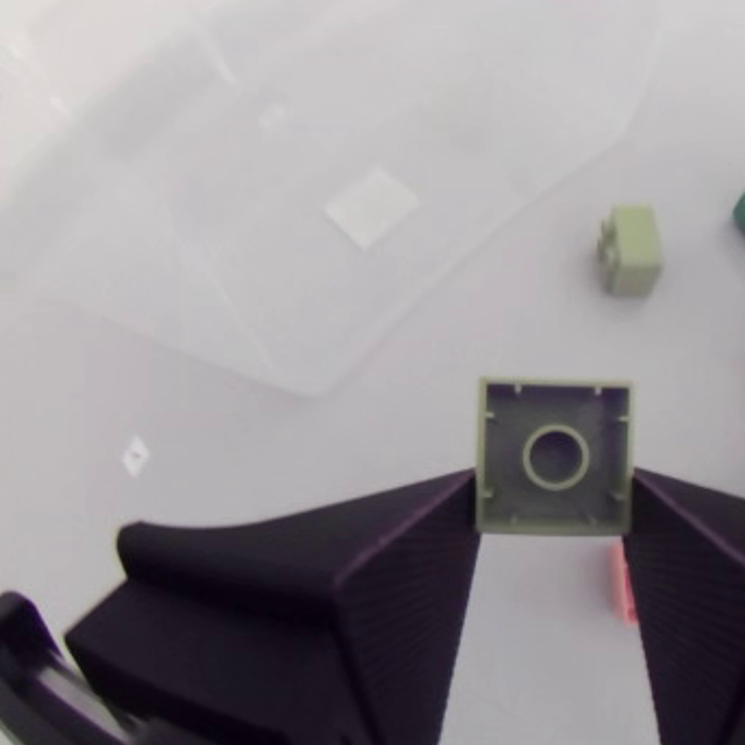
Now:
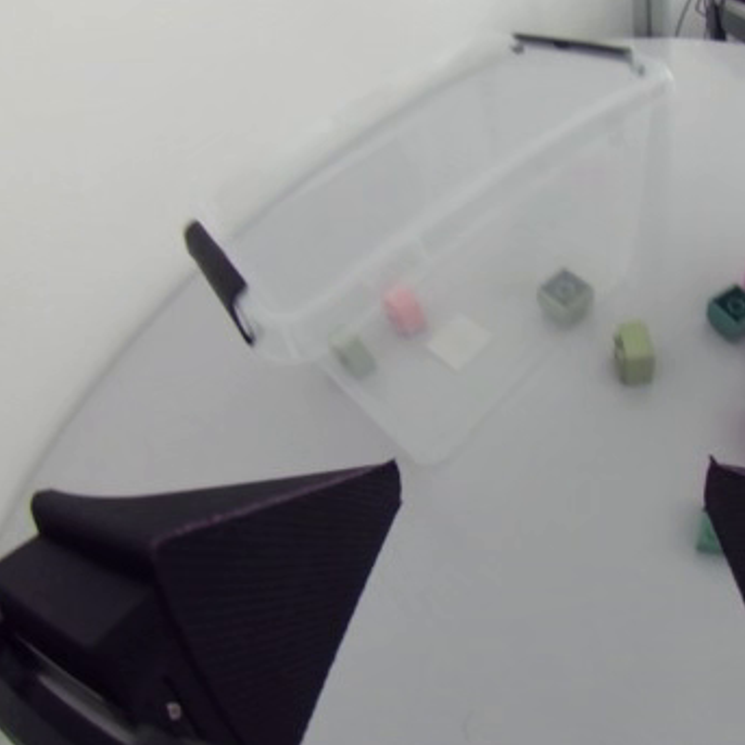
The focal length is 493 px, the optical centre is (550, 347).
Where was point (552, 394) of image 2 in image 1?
[501, 295]
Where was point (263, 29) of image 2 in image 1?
out of view
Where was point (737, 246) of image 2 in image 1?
out of view
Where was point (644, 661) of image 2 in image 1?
[595, 701]
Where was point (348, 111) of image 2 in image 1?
out of view
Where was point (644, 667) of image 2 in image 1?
[594, 708]
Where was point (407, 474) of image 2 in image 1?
[284, 401]
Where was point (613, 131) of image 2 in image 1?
out of view
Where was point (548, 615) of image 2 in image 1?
[470, 632]
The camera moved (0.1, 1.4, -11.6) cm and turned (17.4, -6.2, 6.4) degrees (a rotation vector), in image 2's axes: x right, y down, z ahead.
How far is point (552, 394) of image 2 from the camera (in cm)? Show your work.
Same point in image 1: (501, 295)
Lens distortion: small
With the camera's turn undone = (501, 295) rotated by (-17.4, 6.2, -6.4) degrees = (557, 449)
Parallax in y = 449 - 394 = 55 px
Pixels from centre = 449 - 347 = 102 px
Depth = (focal length * move down - pixels from centre * move ahead) / parallax = (493 * 1.4 - 102 * (-11.6)) / 55 = (690.2 - (-1183.2)) / 55 = 1873.4 / 55 = 34.1 cm
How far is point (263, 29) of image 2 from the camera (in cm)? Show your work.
Same point in image 1: out of view, so can't triangulate
Depth by eye: about 43.7 cm
